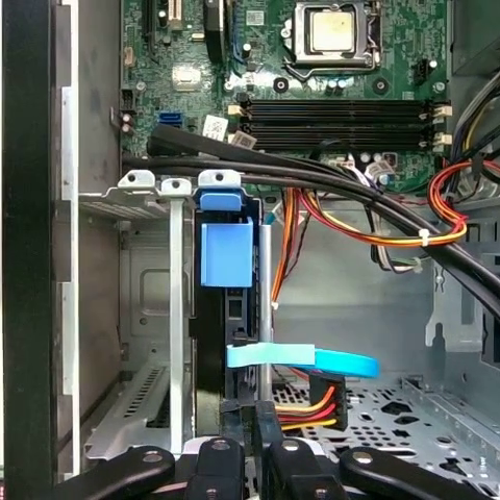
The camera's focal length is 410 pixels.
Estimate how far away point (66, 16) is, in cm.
15.8
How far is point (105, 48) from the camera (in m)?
0.274
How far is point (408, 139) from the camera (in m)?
0.303
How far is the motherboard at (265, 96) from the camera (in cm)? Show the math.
Real span ≈ 24.2 cm
Endpoints: (122, 96), (446, 96)
Span in the image = 446 - 122 = 324 px
Depth = focal length × real span / span in the image = 410 × 24.2 / 324 = 30.6 cm
